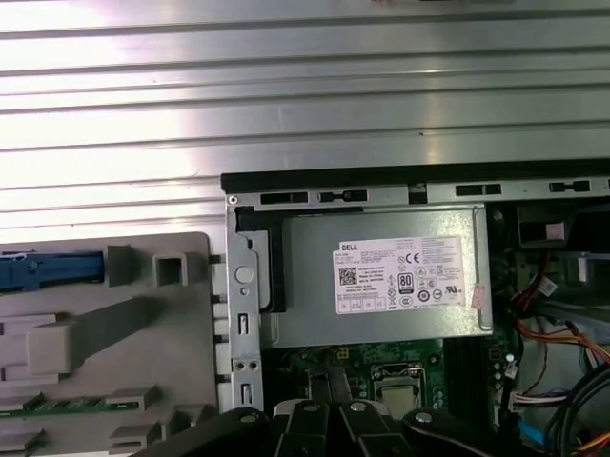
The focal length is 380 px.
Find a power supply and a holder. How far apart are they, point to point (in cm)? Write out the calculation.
Power supply: pixel (380, 287), depth: about 22.2 cm
Holder: pixel (113, 324), depth: about 30.1 cm
Offset in the image plane: about 20.2 cm
Depth offset = 30.1 - 22.2 = 7.9 cm
Distance = sqrt(offset in the image plane^2 + depth offset^2) = sqrt(20.2^2 + 7.9^2) = 21.7 cm
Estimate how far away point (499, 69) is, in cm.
39.1
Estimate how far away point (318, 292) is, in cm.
22.1
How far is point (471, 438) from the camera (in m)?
0.094
